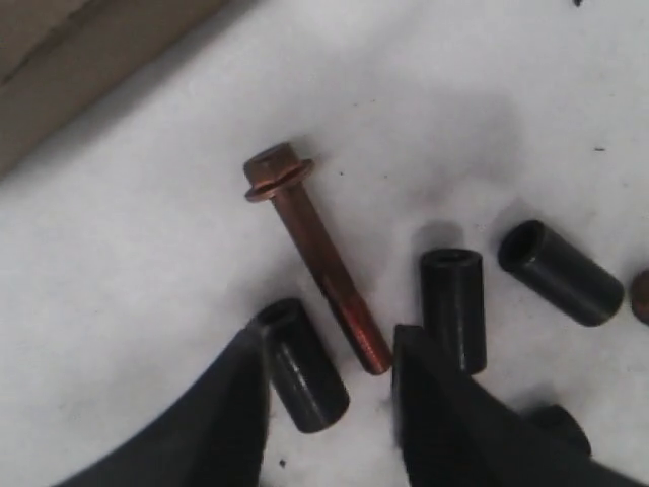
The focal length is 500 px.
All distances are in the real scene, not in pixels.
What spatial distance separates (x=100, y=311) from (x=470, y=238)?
0.107 meters

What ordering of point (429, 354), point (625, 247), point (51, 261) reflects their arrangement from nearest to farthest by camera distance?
point (429, 354) → point (51, 261) → point (625, 247)

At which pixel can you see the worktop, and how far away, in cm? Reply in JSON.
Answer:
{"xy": [133, 305], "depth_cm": 13.7}

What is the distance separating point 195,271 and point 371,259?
51mm

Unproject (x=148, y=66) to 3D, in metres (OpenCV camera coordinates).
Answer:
(-0.045, -0.039, 0.127)

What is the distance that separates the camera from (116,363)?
139 mm

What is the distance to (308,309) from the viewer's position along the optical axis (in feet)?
0.483

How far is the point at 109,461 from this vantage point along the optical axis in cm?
6.7

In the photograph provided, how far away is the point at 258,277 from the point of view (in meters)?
0.142

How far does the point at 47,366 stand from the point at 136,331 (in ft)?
0.081

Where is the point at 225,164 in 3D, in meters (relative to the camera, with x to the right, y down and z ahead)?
(-0.027, -0.015, 0.135)

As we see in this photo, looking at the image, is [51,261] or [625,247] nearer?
[51,261]

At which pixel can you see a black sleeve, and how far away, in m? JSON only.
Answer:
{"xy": [301, 374], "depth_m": 0.136}

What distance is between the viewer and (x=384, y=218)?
14.6 cm

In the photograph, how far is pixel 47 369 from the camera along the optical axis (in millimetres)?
136

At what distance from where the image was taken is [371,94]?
139mm

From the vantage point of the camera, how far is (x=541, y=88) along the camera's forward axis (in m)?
0.147

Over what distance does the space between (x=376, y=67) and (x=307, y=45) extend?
0.020m

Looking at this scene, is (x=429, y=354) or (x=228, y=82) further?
(x=228, y=82)
